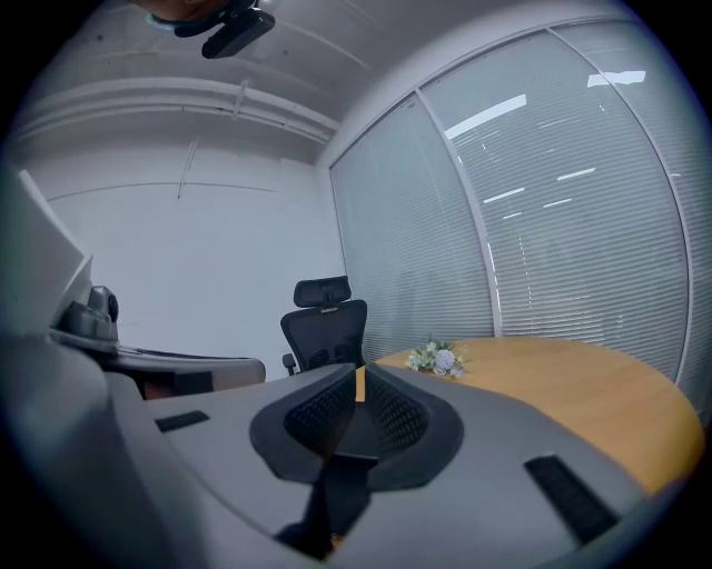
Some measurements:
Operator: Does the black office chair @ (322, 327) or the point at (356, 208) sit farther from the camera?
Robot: point at (356, 208)
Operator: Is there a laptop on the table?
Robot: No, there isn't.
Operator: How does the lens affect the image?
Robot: The wide fisheye lens bends straight lines and leaves the corners black.
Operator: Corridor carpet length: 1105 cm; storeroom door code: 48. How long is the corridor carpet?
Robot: The corridor carpet is 1105 cm long.
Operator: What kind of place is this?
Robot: An office or meeting room
